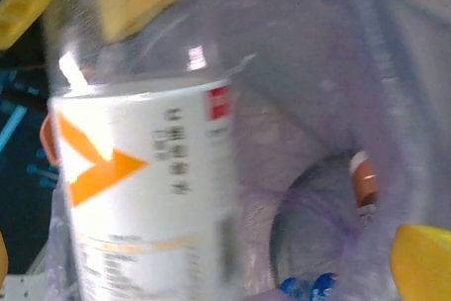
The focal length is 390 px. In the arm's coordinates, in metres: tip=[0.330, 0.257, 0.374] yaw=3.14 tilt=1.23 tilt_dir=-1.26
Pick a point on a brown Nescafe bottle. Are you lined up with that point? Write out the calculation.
Brown Nescafe bottle: pixel (364, 177)
Where the gripper would land if lowered straight down: (344, 297)
Gap right in the picture ≈ -0.037 m, after correcting for the viewing angle (in raw pixels, the point is right of the landing spot)
Gap up in the picture ≈ 0.137 m
Picture right, in the arm's axes = (cos(yaw), sin(yaw)) = (cos(3.14), sin(3.14)) = (-1.000, 0.002)
Picture up, in the arm's axes = (-sin(yaw), cos(yaw)) = (-0.002, -1.000)
Move = gap right × picture right + gap up × picture up = -0.037 × (-1.000, 0.002) + 0.137 × (-0.002, -1.000) = (0.037, -0.137) m
Target = tip + move = (0.330, 0.257) + (0.037, -0.137) = (0.367, 0.120) m
Distance to move = √(0.037² + (-0.137)²) = 0.142 m
Lined up (within 0.02 m)? 0.142 ≥ 0.02, so no
